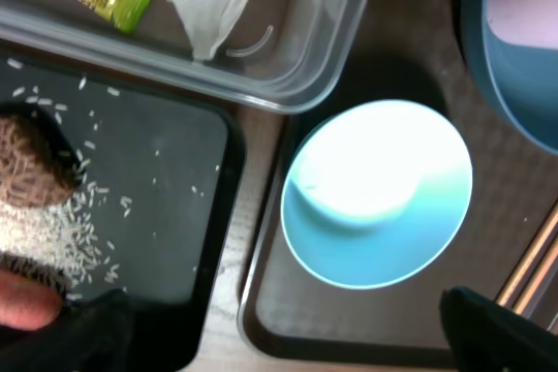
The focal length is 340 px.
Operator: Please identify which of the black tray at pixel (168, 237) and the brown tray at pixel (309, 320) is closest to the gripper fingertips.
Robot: the black tray
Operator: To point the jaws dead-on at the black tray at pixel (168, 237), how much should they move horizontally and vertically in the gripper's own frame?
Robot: 3.2 inches left, 2.3 inches down
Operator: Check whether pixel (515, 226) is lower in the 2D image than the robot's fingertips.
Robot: no
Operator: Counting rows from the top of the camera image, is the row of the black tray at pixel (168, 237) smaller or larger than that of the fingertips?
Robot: smaller
